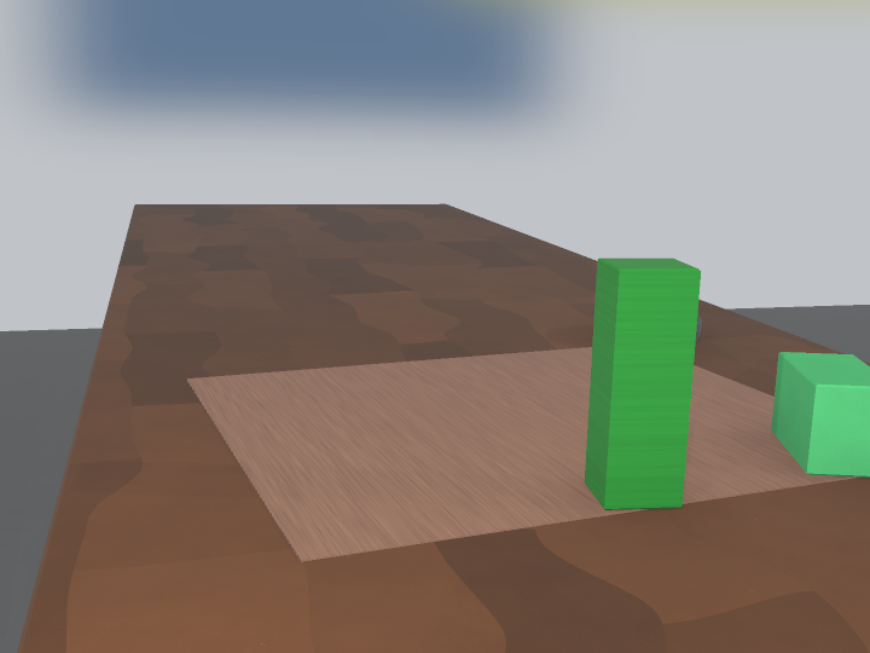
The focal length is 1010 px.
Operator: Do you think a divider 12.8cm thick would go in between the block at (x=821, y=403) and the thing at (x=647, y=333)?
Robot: no
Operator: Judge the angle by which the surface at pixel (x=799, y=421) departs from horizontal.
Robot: 90 deg
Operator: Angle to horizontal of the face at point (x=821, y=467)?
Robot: 89 deg
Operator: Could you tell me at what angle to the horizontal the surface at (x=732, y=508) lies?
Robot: 0 deg
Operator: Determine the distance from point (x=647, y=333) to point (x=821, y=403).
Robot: 11.2cm
